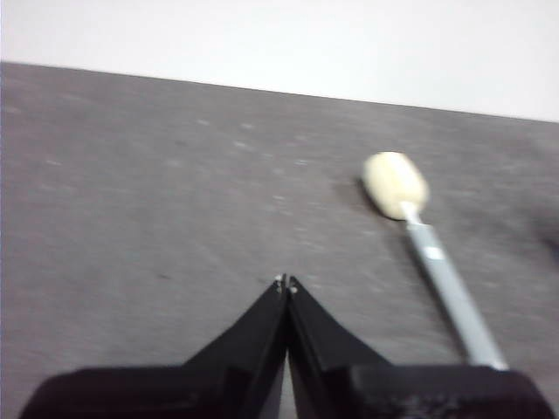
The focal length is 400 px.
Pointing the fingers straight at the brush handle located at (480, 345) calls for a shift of 0.13 m to the right and 0.11 m down.
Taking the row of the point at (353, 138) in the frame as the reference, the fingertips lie below it.
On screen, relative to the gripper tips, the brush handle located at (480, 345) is lower.
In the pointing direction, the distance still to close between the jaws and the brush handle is 0.11 m.
